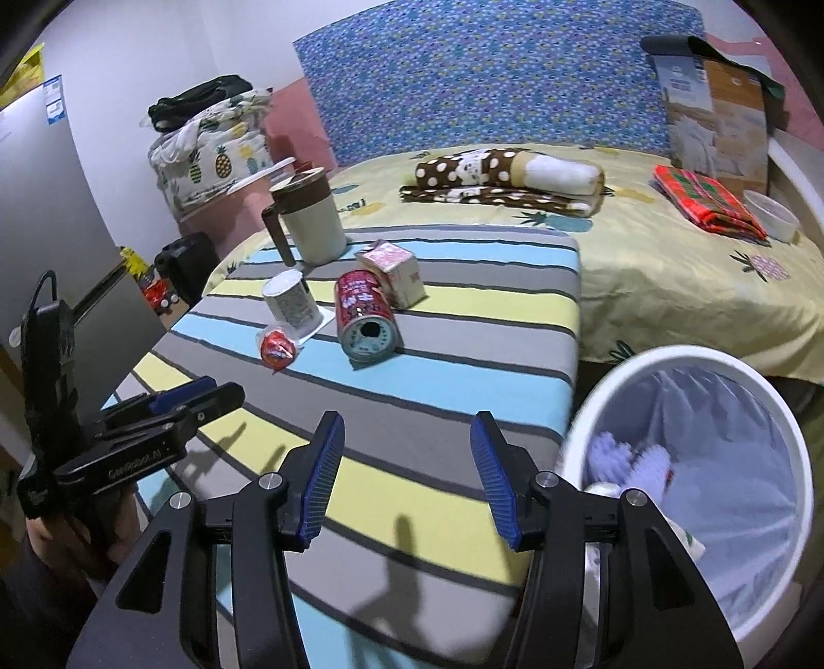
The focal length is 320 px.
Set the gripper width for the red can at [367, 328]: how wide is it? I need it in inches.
Maybe 1.8 in.
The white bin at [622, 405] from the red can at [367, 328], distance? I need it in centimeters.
21.8 cm
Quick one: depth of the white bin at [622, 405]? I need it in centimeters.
Looks like 20.3 cm.
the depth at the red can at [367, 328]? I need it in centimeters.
It's about 26.1 cm away.
